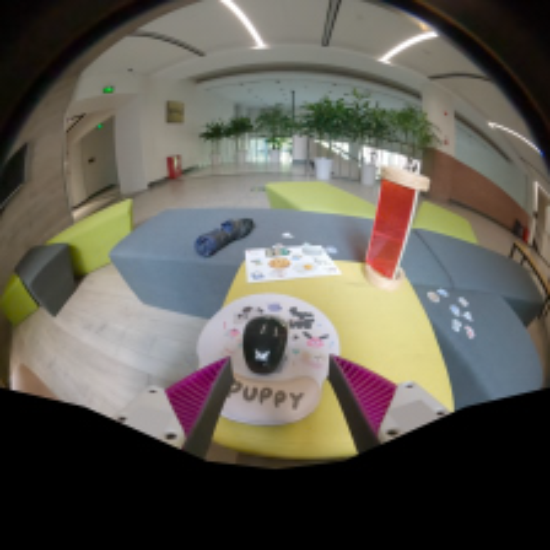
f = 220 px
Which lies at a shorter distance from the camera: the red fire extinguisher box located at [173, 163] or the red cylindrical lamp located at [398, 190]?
The red cylindrical lamp sits closer.
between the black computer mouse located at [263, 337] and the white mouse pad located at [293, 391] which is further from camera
The black computer mouse, I'd say.
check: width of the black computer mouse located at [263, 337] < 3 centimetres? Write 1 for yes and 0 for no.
0
